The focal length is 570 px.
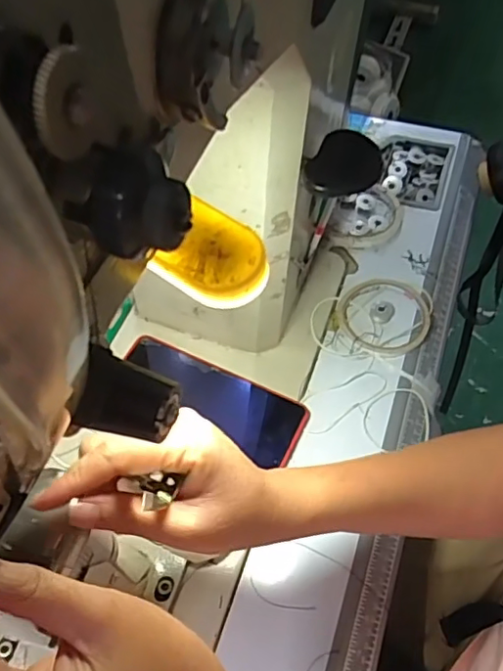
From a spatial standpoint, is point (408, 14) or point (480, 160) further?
point (408, 14)

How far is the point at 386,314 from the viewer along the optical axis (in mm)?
559

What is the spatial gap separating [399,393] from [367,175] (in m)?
0.212

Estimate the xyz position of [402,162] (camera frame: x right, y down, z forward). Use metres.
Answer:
(0.180, -0.200, 0.692)

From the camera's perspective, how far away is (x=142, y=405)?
0.520ft

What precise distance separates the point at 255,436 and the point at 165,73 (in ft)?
1.136

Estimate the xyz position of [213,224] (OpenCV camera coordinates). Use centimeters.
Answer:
(-1.4, -4.2, 23.5)

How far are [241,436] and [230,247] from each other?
0.273m

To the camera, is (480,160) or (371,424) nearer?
(371,424)

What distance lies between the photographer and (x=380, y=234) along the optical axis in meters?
0.622

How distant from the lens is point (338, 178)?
370 mm

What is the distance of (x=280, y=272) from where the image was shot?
0.457 metres

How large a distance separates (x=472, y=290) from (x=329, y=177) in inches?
22.17

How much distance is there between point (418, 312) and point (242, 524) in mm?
352

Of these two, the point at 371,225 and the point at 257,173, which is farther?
the point at 371,225

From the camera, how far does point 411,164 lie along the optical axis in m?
0.689

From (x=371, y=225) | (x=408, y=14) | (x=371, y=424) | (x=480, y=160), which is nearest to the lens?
(x=371, y=424)

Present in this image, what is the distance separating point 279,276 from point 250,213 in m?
0.072

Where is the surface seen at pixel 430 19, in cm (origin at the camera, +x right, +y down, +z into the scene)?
(69.6, -119.9, 232.2)

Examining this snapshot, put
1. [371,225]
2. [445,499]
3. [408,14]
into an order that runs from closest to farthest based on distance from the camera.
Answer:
1. [445,499]
2. [371,225]
3. [408,14]

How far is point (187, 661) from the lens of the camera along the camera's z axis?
0.727ft

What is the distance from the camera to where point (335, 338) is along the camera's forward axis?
1.803 ft

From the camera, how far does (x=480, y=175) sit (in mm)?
695
